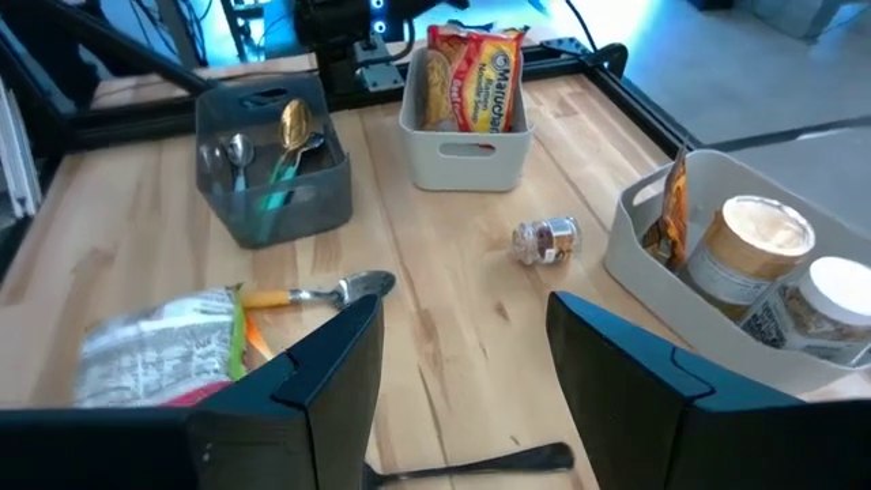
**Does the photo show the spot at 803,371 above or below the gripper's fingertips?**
below

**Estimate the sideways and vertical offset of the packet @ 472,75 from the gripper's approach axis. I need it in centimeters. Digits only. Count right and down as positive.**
(3.3, -5.7)

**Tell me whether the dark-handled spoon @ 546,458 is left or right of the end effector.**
right

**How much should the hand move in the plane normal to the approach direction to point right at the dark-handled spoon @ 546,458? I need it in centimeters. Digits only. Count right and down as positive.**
(6.8, 19.4)

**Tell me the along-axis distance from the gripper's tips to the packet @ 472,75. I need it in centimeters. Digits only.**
43.3

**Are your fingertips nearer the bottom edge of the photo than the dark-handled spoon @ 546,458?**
no

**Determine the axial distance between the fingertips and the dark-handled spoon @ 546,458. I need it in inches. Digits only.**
5.5

